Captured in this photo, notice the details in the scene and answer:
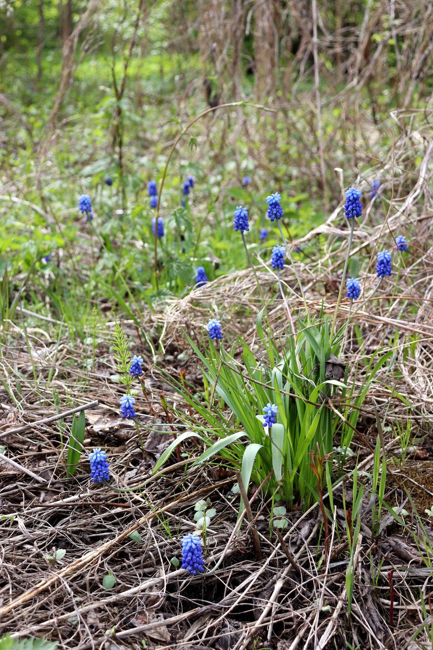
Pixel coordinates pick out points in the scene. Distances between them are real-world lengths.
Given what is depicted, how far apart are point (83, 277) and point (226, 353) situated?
176 centimetres

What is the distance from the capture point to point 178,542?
5.38 feet

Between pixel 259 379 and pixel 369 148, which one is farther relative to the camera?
pixel 369 148

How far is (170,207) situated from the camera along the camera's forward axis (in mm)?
4281

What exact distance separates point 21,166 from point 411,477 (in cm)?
422

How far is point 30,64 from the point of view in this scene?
9.38m

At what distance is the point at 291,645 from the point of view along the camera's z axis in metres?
1.36

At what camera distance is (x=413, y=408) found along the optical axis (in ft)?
6.21

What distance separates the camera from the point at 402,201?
11.9ft

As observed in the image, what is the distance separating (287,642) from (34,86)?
8637 mm

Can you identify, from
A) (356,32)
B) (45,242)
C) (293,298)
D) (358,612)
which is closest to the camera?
(358,612)

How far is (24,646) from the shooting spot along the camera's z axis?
1232 millimetres

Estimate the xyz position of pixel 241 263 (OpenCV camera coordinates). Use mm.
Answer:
(152, -366, 3350)

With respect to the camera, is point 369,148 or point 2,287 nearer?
point 2,287

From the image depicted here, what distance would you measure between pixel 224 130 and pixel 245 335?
2592 millimetres

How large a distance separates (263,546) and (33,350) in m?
1.49

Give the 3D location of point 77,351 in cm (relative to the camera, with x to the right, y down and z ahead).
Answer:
(-66, 12, 264)

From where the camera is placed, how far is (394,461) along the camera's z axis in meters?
1.96

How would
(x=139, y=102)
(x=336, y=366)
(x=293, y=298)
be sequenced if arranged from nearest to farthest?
(x=336, y=366) < (x=293, y=298) < (x=139, y=102)

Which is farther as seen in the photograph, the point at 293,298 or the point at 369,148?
the point at 369,148

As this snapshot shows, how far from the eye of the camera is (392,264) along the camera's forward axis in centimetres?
293

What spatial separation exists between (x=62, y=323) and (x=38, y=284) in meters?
0.65

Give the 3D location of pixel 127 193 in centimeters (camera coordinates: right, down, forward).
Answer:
(-72, -107, 457)
